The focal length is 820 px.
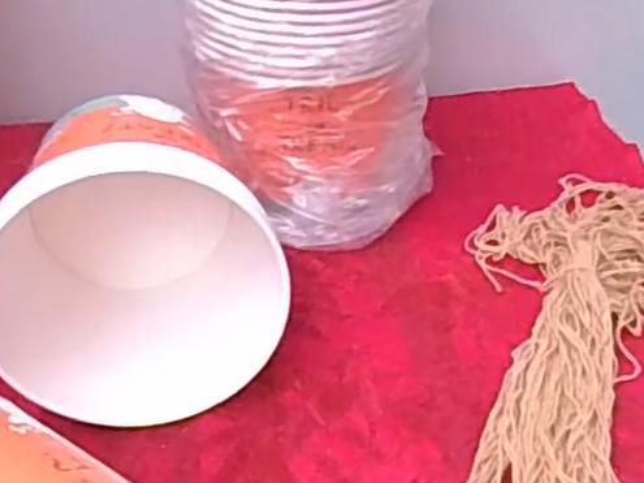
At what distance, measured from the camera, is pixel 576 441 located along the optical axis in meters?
0.46

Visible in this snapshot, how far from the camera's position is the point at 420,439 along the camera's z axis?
47.9cm

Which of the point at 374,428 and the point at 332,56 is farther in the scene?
the point at 332,56

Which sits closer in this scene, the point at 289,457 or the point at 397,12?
the point at 289,457

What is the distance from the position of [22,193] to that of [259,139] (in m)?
0.21

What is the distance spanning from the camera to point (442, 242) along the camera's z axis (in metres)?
0.64

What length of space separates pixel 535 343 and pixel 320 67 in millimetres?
228

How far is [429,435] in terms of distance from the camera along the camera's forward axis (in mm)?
482

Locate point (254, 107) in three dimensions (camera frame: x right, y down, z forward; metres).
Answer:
(-0.046, -0.092, 0.572)

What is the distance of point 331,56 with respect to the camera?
539 millimetres

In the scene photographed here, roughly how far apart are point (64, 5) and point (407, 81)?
336mm

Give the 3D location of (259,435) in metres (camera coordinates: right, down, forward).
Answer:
(-0.036, 0.115, 0.479)

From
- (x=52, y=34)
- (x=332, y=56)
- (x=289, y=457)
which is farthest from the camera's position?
(x=52, y=34)

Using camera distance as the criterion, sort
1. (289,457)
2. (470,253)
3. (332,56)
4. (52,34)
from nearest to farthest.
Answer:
(289,457) → (332,56) → (470,253) → (52,34)

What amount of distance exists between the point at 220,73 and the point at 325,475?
28.4cm

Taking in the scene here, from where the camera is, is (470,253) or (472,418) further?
(470,253)

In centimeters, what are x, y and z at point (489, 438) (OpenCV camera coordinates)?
(9.8, 11.5, 47.2)

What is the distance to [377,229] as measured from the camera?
62.6cm

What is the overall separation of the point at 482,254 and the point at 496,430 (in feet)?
0.59

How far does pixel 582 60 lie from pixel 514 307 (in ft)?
3.88

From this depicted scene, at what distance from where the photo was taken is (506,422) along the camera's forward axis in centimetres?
47.7

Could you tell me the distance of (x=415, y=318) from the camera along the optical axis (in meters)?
0.57

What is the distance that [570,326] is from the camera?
0.53 m
